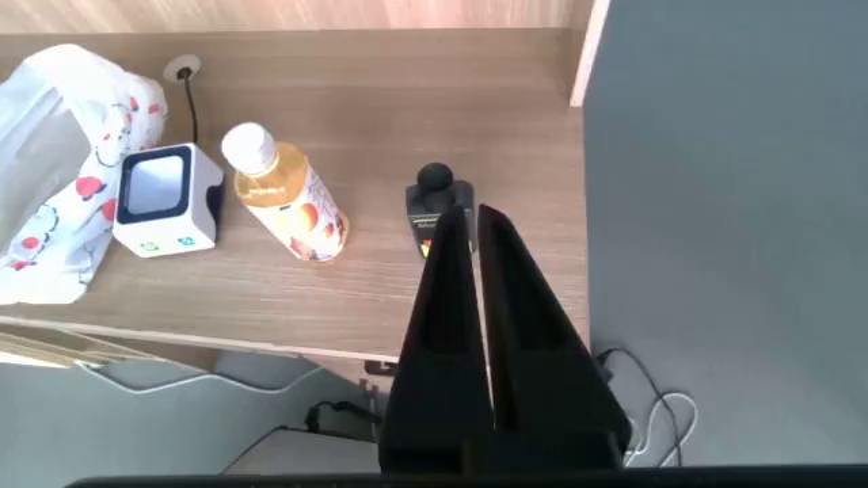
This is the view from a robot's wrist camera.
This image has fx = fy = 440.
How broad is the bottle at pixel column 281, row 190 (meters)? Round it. Around 0.07 m.
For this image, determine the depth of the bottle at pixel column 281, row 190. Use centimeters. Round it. Around 40 cm.
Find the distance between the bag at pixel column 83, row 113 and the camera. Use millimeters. Around 580 mm.
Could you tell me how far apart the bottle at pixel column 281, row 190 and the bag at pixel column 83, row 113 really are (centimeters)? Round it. Around 39 cm.
